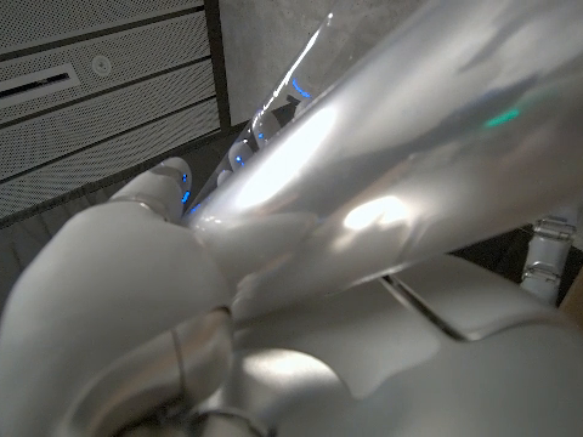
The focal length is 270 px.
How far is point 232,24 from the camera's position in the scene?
4.193ft

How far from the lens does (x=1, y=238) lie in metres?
0.530

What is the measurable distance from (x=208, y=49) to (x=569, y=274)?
5.033 feet

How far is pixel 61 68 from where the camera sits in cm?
102.6

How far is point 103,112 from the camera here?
1.192m

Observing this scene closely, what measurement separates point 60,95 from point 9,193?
19.14 inches

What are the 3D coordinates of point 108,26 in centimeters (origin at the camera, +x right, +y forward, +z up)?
(-76.8, 106.5, 73.9)

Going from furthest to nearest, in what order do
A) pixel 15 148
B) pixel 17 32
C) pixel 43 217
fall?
pixel 15 148 > pixel 17 32 > pixel 43 217

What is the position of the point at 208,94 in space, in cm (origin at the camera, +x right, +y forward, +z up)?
(-46.7, 146.5, 63.1)

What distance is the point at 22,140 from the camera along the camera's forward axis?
41.21 inches

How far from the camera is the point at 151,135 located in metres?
1.370

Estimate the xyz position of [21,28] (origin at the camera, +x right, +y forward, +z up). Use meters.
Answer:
(-1.001, 0.903, 0.647)

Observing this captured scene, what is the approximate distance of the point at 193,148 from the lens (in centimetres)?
80.9

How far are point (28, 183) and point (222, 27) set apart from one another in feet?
3.812

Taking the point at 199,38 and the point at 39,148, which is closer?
the point at 39,148

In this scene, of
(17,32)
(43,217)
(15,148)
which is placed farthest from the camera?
(15,148)

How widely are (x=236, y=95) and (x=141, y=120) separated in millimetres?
515

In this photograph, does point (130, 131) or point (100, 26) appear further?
point (130, 131)

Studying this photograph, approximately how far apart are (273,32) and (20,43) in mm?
965

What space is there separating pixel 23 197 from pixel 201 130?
91.4cm

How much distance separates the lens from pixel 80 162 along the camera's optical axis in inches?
48.02

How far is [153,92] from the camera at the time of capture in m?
1.287

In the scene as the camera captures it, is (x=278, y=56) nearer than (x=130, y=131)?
Yes
